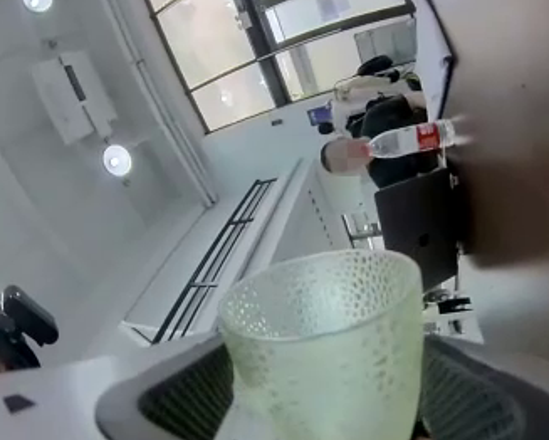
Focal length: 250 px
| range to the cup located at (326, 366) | 7.9 centimetres |
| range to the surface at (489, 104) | 24.3 centimetres |
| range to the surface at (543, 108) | 13.3 centimetres |
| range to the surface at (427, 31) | 37.5 centimetres |
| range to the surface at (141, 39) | 381.7 centimetres |
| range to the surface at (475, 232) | 41.7 centimetres |
